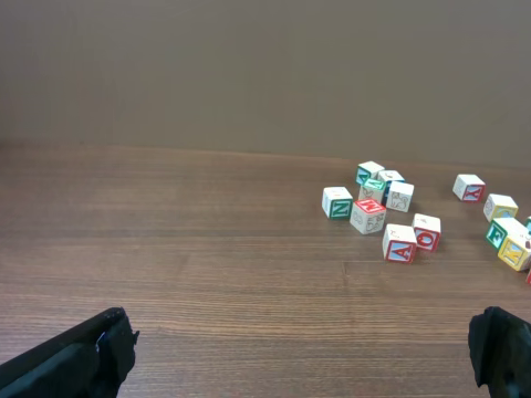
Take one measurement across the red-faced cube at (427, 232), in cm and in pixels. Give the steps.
Physical span ≈ 4.0 cm
Opposite edges: (427, 216), (427, 250)
Apparent span = 250 - 216 = 34 px
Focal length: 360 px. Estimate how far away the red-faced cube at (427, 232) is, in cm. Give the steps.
Depth = focal length × physical span / apparent span = 360 × 4.0 / 34 = 42.4 cm
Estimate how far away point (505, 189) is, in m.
0.569
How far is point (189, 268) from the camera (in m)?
0.356
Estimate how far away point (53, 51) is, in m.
0.525
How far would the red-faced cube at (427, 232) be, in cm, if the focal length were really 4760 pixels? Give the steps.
Depth = focal length × physical span / apparent span = 4760 × 4.0 / 34 = 560.0 cm
